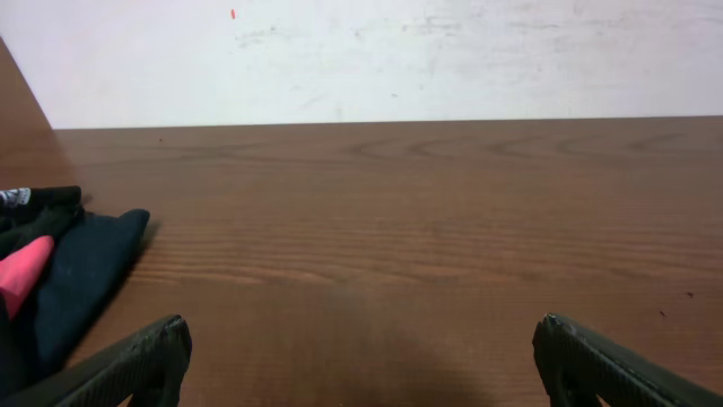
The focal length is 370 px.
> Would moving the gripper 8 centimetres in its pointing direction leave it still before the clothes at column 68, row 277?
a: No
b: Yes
b
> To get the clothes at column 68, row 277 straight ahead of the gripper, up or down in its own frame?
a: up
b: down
b
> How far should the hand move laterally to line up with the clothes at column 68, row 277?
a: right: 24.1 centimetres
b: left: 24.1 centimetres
b
